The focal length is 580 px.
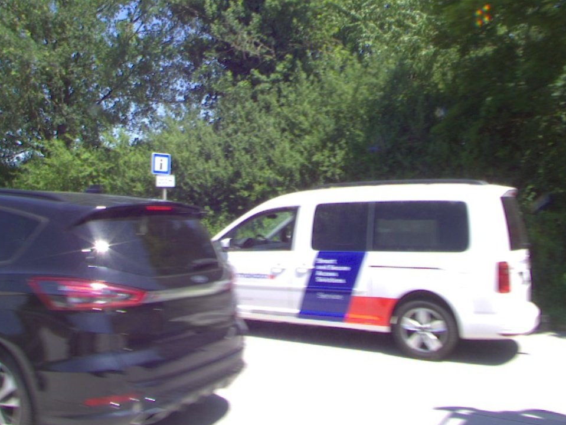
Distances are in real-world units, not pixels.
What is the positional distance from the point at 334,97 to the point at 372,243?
8604 millimetres

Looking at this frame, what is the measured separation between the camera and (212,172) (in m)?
14.9

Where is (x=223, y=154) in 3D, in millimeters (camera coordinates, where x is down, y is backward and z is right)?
(-1501, -15481, -1616)

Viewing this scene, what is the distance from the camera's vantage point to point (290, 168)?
1438 centimetres

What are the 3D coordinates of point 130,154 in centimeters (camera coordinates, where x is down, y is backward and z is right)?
(-160, -1634, -440)

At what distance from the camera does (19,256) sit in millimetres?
3425

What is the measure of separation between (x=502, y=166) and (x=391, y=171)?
2.43 m

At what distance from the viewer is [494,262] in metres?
6.03

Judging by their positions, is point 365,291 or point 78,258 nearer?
point 78,258

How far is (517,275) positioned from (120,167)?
42.2ft

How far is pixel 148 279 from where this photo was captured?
337cm

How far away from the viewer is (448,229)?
21.4 ft

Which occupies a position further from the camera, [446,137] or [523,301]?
[446,137]

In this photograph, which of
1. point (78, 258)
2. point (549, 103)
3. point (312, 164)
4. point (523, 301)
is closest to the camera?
point (78, 258)

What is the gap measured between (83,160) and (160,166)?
21.7 feet

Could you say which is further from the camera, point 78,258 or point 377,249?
point 377,249

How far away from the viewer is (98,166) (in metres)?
17.7

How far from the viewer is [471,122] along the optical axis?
13.0m

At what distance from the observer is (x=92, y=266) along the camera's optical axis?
10.7 ft

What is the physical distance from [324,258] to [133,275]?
366cm

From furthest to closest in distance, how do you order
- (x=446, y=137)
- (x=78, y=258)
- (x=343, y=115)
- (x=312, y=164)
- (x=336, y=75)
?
(x=336, y=75) → (x=343, y=115) → (x=312, y=164) → (x=446, y=137) → (x=78, y=258)

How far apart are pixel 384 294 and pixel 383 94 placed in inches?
370

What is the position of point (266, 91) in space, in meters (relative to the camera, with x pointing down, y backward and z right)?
(-3.39, -16.94, -0.50)
